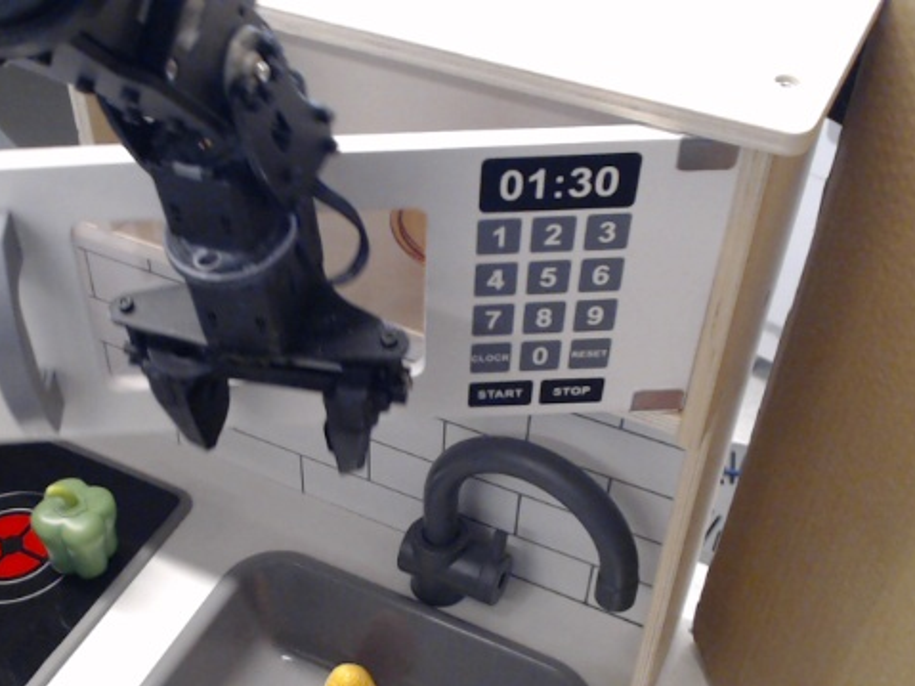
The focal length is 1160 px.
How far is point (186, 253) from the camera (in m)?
0.345
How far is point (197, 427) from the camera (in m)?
0.426
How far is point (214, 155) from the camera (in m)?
0.318
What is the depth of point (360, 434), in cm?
40.0
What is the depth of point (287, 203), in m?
0.328
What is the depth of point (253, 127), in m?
0.294
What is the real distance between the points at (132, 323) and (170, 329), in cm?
1.4
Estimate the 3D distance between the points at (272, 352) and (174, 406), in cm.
5.5
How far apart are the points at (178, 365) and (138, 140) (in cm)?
9.8
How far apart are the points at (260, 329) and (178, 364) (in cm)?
4.8
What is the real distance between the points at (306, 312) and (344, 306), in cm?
1.3
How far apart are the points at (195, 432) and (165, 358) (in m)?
0.039
